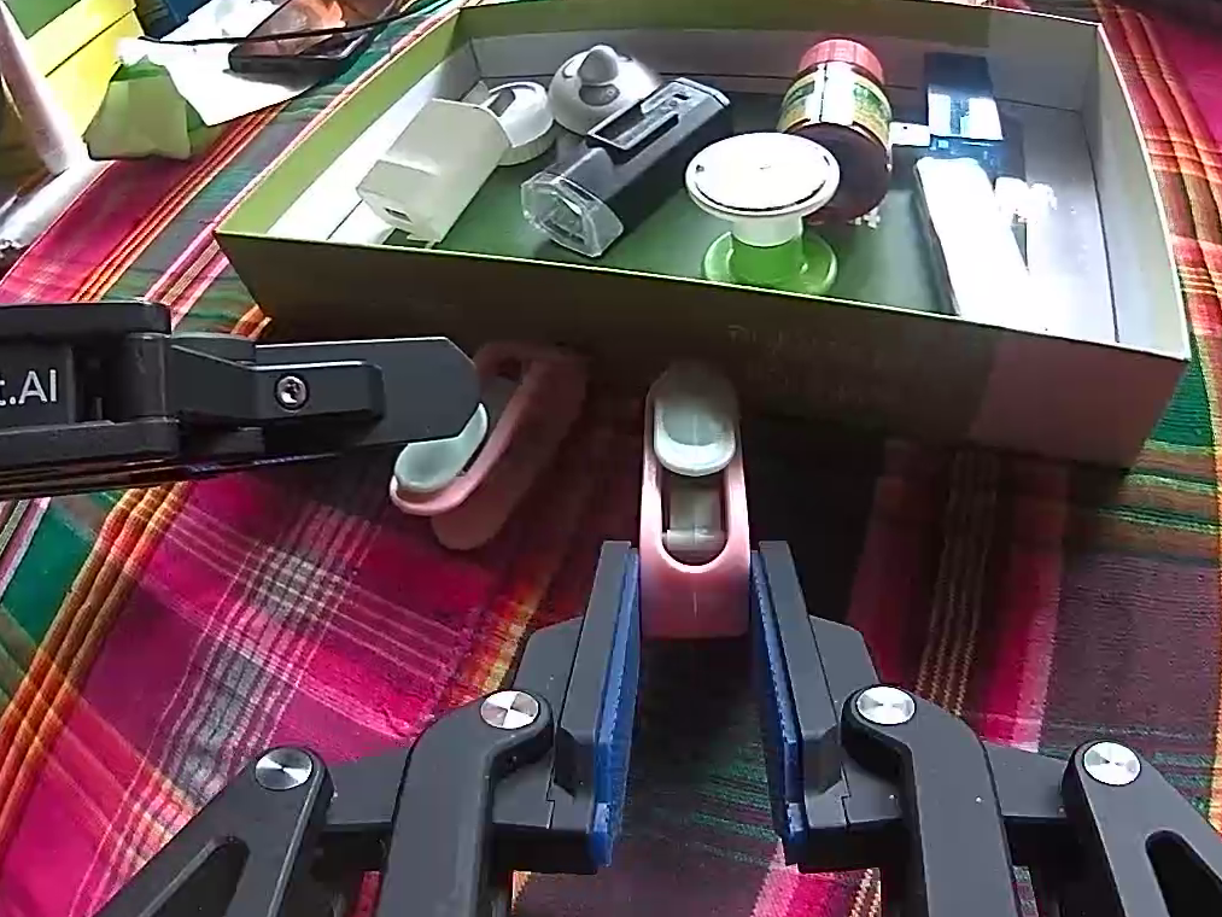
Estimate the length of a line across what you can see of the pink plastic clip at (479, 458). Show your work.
Actual size ≈ 4.5 cm
Edges: (433, 531), (552, 348)
Size in pixels = √((552 − 433)² + (531 − 348)²) = 218 px
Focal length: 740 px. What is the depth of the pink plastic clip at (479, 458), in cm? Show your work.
Distance = focal length × actual size ÷ size in pixels = 740 × 4.5 ÷ 218 = 15.3 cm
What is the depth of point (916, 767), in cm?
6.7
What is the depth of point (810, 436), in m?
0.155
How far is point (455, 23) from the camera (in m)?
0.266
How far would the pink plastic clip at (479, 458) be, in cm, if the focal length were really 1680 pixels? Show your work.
Distance = focal length × actual size ÷ size in pixels = 1680 × 4.5 ÷ 218 = 34.7 cm
